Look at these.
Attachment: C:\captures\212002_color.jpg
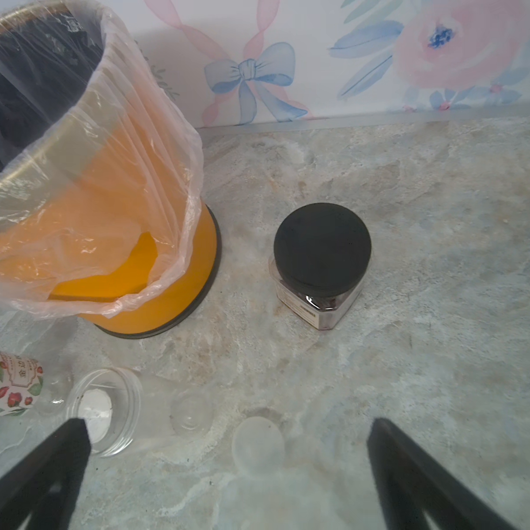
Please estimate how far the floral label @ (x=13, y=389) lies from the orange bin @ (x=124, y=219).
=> 247 millimetres.
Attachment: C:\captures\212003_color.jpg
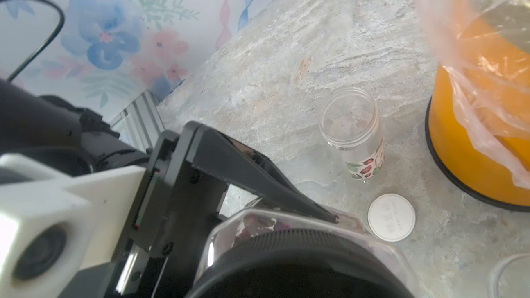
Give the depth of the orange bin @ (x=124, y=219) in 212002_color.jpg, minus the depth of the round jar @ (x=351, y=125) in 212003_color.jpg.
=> -45 millimetres.
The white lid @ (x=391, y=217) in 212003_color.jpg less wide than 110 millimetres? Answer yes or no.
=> Yes.
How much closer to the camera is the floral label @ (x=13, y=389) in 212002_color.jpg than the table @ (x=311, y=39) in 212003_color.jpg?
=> 214 millimetres.
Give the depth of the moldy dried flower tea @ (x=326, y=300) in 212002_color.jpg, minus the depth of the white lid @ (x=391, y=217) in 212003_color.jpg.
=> -124 millimetres.
